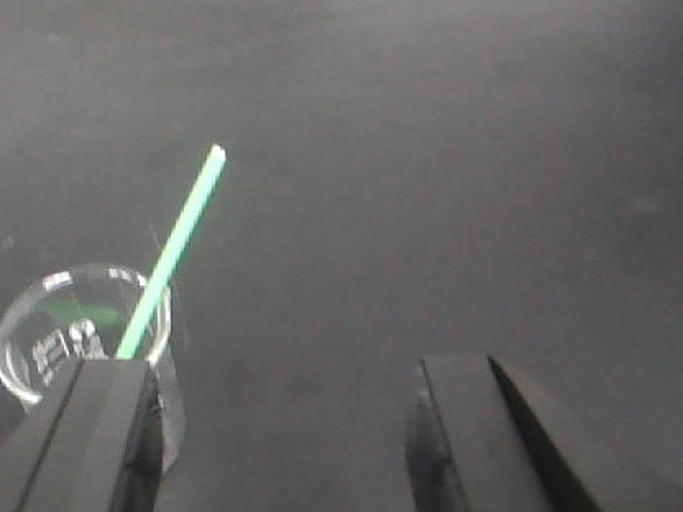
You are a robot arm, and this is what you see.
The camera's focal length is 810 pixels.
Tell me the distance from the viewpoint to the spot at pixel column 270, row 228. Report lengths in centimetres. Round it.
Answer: 34
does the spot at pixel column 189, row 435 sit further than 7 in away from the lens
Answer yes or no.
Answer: Yes
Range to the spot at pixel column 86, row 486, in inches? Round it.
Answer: 3
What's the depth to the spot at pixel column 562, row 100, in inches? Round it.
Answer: 16
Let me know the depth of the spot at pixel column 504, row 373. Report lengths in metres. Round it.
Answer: 0.11
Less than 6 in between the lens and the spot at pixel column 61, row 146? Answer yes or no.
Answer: No
